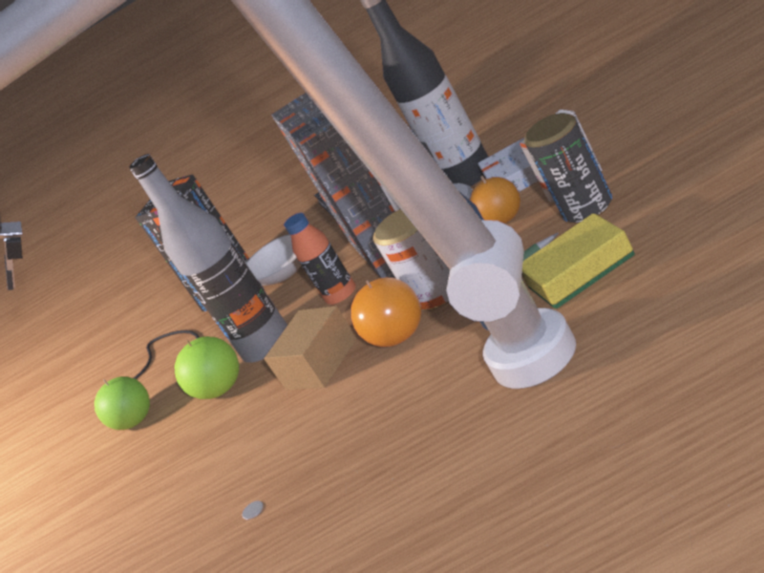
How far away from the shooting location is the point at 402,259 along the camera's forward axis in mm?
1429

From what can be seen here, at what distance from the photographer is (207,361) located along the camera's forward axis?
4.963ft

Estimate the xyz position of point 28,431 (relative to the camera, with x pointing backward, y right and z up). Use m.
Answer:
(-1.752, -0.512, -0.209)

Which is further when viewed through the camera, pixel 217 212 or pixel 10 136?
pixel 10 136

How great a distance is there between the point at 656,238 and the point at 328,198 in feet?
1.443

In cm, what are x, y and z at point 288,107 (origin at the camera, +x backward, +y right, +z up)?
(-160.8, -12.4, 23.8)

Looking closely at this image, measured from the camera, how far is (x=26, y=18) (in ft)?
3.538

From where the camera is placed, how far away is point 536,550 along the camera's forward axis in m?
1.061

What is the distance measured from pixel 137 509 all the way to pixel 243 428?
6.12 inches

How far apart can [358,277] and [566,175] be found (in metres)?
0.346

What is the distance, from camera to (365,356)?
146.0 cm

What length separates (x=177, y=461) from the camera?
1480 mm

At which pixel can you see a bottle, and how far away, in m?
[319, 260], 1.570 m

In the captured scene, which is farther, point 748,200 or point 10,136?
point 10,136

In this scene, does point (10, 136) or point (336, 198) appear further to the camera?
point (10, 136)

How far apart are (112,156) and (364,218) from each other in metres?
1.259

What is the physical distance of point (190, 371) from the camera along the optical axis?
1514 millimetres

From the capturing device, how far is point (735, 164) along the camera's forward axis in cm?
139.7
